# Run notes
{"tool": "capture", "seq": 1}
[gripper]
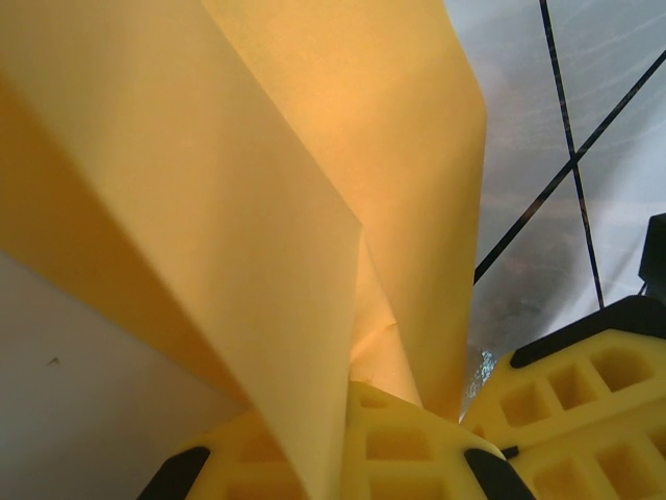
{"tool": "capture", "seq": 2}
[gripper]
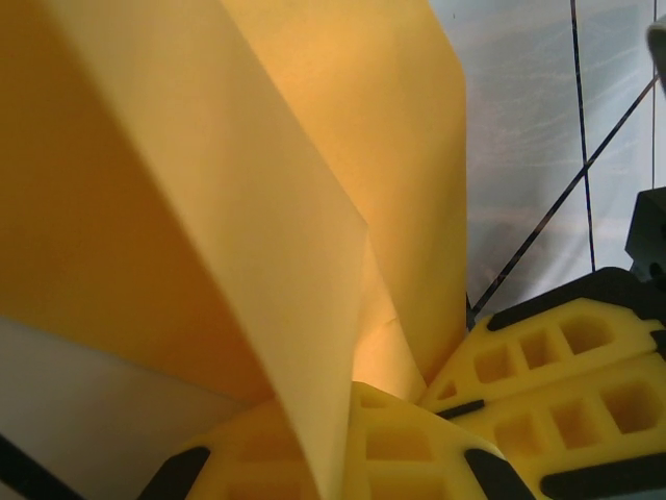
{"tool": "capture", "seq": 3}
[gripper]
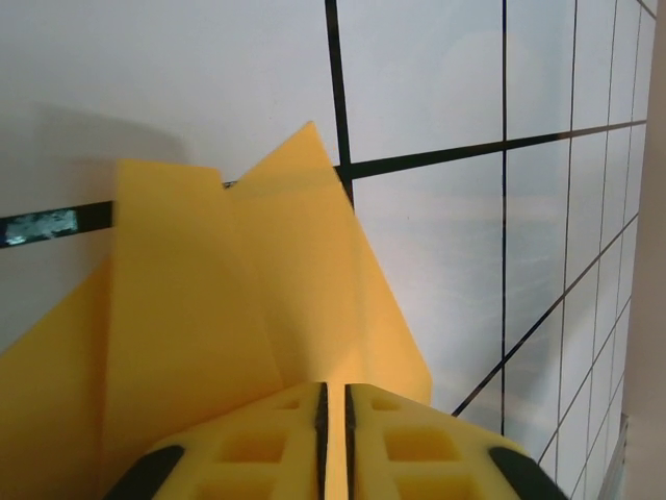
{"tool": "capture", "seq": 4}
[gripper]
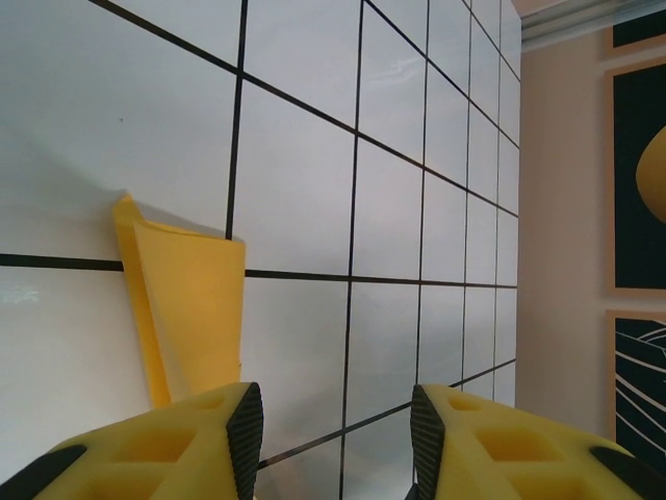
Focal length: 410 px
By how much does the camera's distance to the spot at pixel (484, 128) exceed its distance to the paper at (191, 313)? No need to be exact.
roughly 30 centimetres
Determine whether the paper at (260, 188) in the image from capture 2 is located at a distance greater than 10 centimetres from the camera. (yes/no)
no
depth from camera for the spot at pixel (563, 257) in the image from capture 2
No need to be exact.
roughly 18 centimetres
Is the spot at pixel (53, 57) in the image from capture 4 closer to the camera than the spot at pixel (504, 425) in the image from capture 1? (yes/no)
no
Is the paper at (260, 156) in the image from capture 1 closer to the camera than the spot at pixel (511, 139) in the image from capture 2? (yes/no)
yes
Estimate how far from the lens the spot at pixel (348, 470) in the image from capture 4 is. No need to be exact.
roughly 27 centimetres
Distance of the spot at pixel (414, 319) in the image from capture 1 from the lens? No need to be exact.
roughly 11 centimetres
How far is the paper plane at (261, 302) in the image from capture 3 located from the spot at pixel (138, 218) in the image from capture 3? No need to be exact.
roughly 3 centimetres
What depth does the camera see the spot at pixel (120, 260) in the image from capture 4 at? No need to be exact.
roughly 16 centimetres
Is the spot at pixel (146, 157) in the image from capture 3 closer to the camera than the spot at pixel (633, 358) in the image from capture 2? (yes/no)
yes
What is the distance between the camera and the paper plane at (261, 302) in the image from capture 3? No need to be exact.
roughly 9 centimetres
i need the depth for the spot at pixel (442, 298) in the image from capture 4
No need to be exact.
roughly 39 centimetres
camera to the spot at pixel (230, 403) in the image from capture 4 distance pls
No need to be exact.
roughly 8 centimetres
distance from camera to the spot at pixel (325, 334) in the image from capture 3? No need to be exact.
roughly 10 centimetres
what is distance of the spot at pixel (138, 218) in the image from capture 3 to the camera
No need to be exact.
roughly 7 centimetres
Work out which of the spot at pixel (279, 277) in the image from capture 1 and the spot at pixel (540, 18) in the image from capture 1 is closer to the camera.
the spot at pixel (279, 277) in the image from capture 1
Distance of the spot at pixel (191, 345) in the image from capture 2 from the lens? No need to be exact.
roughly 7 centimetres
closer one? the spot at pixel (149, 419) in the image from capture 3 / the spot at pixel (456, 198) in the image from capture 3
the spot at pixel (149, 419) in the image from capture 3
